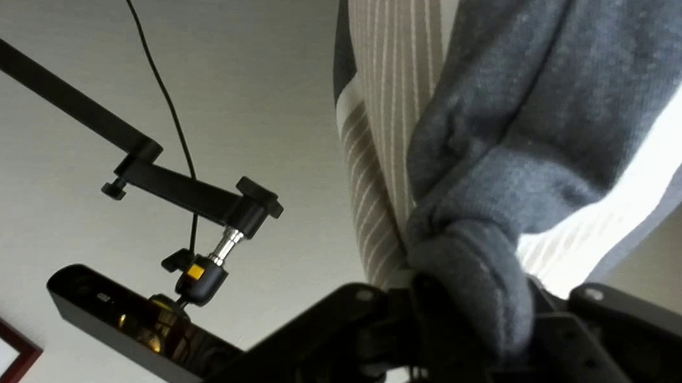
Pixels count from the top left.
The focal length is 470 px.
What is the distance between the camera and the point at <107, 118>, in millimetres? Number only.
509
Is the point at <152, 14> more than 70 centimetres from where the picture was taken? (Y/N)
Y
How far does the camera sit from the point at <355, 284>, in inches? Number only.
4.8
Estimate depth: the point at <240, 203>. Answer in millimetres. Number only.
361
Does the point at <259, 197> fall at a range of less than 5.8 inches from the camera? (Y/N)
N
